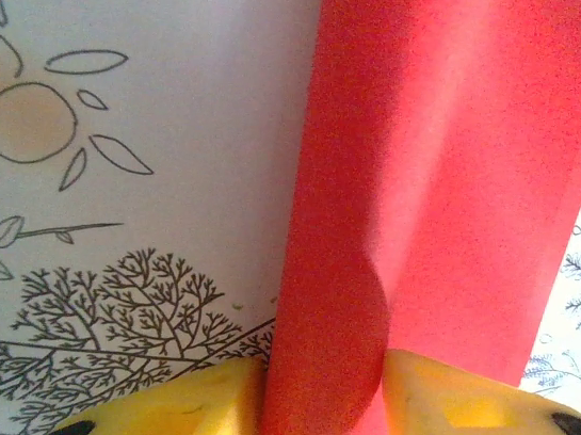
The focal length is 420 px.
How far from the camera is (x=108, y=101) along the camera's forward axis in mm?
67

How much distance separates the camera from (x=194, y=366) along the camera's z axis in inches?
3.43

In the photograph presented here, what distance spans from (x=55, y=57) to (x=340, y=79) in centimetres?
4.3

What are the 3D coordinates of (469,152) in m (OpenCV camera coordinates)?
(0.038, -0.014, 0.086)

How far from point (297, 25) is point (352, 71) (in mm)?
15

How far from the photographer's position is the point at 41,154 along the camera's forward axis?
0.066 m

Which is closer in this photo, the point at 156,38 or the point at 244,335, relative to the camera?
the point at 156,38

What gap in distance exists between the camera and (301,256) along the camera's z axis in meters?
0.073

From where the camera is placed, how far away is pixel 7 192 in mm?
66

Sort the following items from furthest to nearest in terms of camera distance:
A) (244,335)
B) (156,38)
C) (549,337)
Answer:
(549,337) > (244,335) > (156,38)

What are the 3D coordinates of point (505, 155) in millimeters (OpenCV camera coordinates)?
(48, -14, 91)

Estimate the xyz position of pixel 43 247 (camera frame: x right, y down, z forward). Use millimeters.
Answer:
(-41, 5, 70)

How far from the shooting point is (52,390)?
0.257 ft

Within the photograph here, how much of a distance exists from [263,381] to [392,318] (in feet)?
0.106

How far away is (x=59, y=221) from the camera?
70 millimetres

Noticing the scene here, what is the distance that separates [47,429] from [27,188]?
0.154 feet

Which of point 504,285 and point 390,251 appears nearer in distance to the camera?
point 390,251

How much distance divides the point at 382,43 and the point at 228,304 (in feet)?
0.185

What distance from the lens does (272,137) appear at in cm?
7.7

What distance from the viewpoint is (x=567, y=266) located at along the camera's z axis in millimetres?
120

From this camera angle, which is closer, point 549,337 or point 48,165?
point 48,165

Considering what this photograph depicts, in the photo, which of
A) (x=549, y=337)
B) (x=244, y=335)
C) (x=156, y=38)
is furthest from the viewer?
(x=549, y=337)
